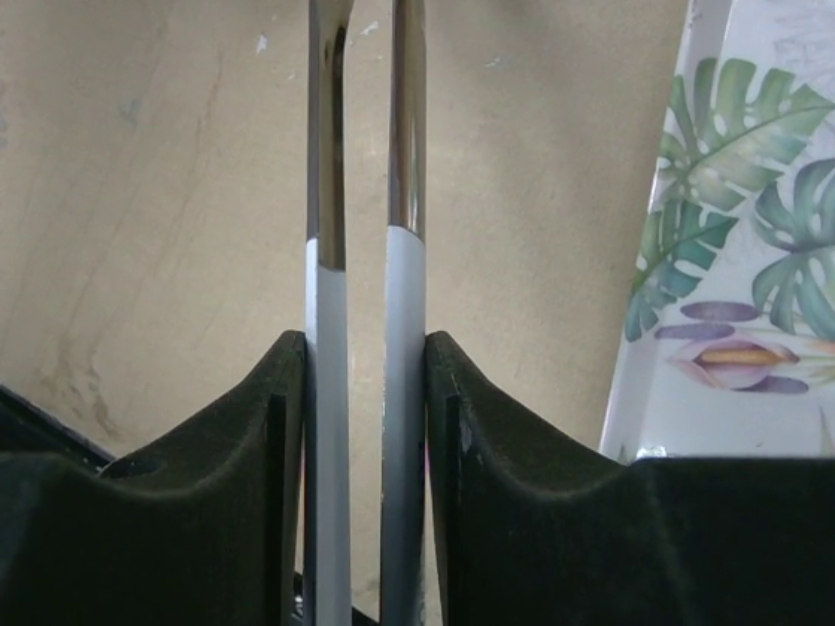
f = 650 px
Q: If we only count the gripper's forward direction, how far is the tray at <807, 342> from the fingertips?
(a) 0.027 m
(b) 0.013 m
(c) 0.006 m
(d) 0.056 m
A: a
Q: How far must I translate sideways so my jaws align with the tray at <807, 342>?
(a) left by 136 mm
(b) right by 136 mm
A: b
